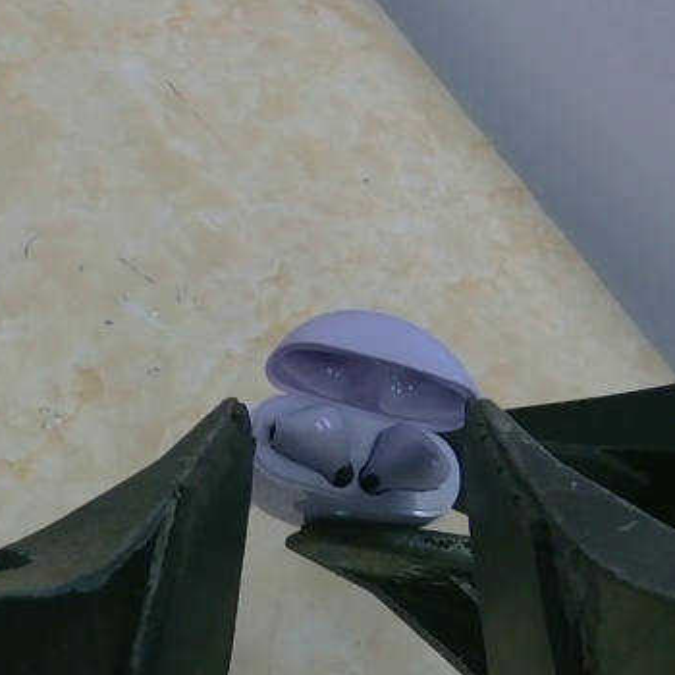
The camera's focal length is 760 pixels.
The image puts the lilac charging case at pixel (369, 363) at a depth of 156mm.
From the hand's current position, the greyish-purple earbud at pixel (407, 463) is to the right.
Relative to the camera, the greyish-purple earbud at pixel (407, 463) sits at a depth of 158mm.
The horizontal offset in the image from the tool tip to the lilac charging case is 2mm right.
